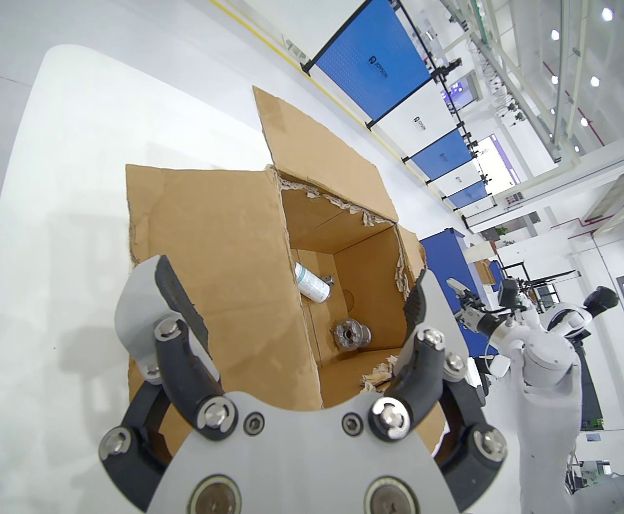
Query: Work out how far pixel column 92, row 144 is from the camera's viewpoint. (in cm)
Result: 25.9 cm
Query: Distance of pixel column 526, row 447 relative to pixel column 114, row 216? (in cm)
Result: 76.0 cm
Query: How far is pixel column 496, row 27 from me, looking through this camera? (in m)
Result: 4.227 m
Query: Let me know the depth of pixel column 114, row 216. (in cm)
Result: 25.3 cm
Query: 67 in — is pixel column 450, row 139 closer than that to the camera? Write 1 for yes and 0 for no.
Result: 0
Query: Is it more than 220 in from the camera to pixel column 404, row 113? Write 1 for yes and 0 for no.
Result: 0
